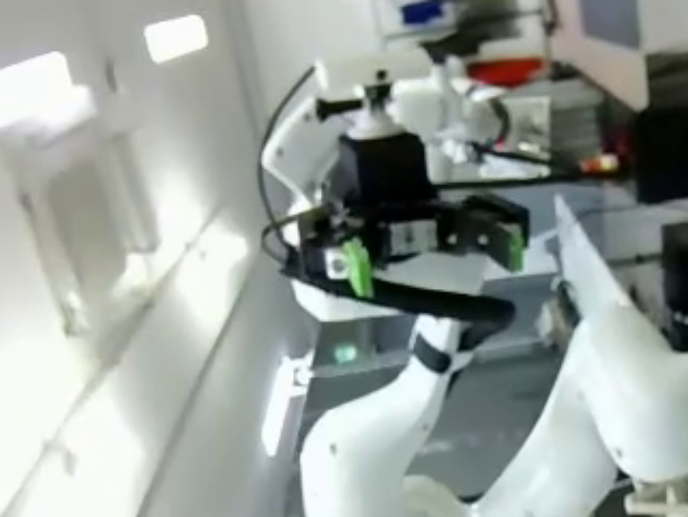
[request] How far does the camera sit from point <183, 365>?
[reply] Maybe 3.56 m.
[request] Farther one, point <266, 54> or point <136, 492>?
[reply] Looks like point <266, 54>.
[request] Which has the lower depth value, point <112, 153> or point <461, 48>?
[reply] Looks like point <112, 153>.
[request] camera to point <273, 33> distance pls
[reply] It's 5.91 m away.
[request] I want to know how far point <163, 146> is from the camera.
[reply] I'd say 3.93 m.
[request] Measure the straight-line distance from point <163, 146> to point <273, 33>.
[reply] They're about 2.33 m apart.
